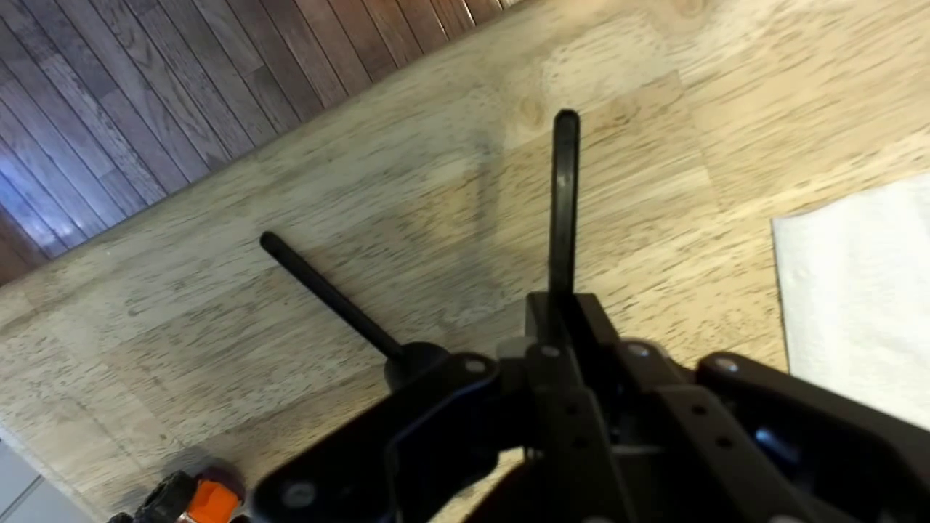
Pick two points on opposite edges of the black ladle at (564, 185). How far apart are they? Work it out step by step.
True span ≈ 5.7 cm
Edge pixels: (560, 296), (567, 108)
Span in pixels = √((567 − 560)² + (296 − 108)²) = 188 px
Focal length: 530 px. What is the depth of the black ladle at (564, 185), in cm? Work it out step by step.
Distance = focal length × true span / span in pixels = 530 × 5.7 / 188 = 16.1 cm
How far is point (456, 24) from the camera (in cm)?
105.3
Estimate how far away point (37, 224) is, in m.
1.26
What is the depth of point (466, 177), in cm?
21.7
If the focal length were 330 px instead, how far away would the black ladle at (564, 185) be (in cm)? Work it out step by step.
Distance = focal length × true span / span in pixels = 330 × 5.7 / 188 = 10.0 cm
